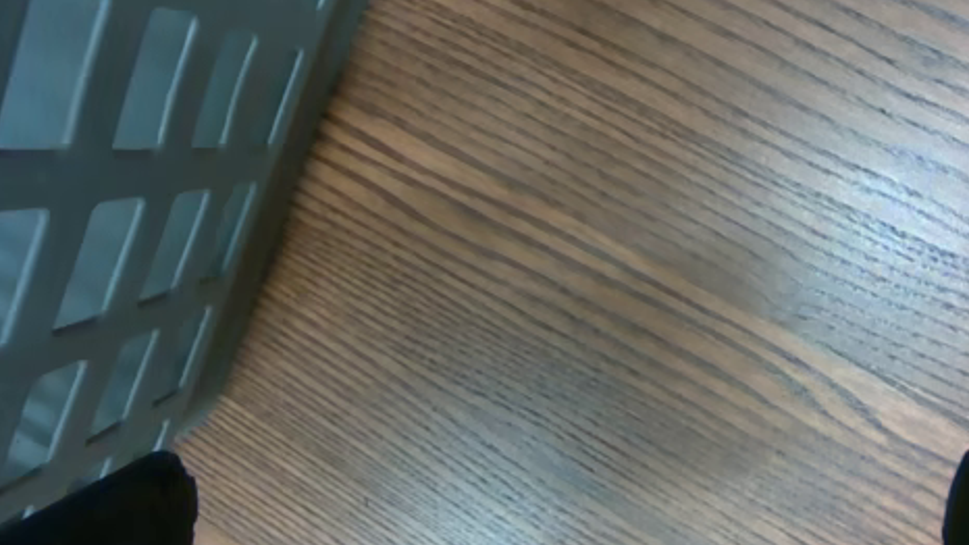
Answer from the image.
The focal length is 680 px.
What's the remaining forward stroke to the grey basket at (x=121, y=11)? -> 2.3in
Is the grey basket leftwards compared to the claw? Write 1 for yes and 0 for no. -> 1
Estimate the vertical offset, in the tool frame, from the end-effector axis to the grey basket. -> 2.3in up
